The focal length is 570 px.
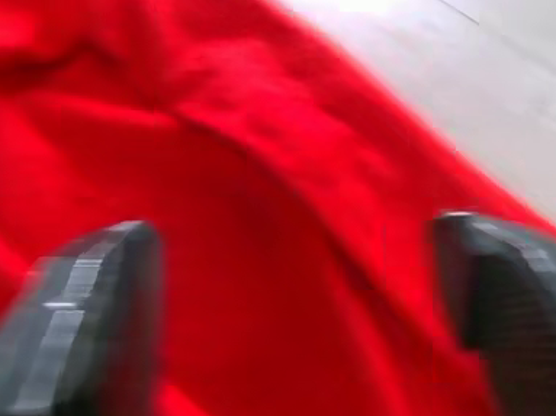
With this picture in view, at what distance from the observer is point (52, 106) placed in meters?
0.16

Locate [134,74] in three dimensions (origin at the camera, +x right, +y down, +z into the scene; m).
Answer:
(-0.045, -0.042, 0.173)

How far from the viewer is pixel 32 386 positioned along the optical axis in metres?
0.06

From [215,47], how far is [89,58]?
4.2 centimetres

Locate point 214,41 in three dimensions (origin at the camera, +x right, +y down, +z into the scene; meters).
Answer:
(-0.021, -0.053, 0.178)

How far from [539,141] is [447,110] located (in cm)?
3.0

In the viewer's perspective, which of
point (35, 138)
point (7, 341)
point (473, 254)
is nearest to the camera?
point (7, 341)

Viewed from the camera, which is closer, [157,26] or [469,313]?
[469,313]

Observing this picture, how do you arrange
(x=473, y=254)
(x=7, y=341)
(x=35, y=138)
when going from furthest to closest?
(x=35, y=138) → (x=473, y=254) → (x=7, y=341)

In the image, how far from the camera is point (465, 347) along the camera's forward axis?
0.09 m

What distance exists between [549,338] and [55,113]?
0.14 meters

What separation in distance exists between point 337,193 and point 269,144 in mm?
23

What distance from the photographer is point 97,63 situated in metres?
0.18

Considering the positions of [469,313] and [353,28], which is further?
[353,28]

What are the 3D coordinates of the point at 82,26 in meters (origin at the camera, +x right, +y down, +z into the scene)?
(-0.063, -0.059, 0.177)

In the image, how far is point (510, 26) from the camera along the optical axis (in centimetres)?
20.1

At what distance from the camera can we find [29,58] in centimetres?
17.1

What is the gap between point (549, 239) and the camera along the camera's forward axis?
0.08 m

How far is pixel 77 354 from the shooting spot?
61 millimetres

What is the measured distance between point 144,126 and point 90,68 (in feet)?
0.11

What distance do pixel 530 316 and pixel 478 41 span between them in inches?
5.73

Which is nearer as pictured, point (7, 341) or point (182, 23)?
point (7, 341)

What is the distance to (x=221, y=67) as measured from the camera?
0.17 meters
